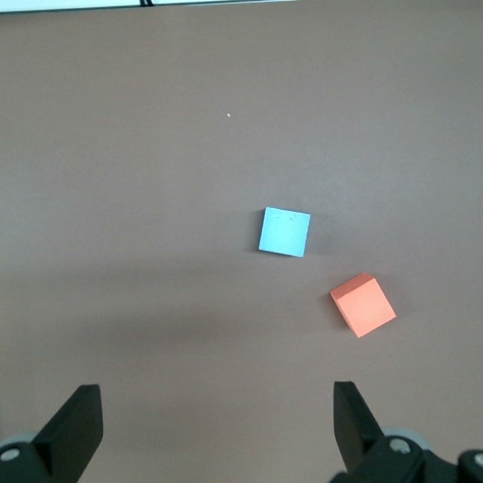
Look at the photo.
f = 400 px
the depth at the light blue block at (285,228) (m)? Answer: 0.536 meters from the camera.
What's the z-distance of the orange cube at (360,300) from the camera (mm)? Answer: About 539 millimeters from the camera.
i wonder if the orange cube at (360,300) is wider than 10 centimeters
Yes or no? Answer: no
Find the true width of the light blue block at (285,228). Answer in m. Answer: 0.061 meters, roughly.
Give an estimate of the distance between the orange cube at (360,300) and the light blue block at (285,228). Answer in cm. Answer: About 14.1 centimeters apart.
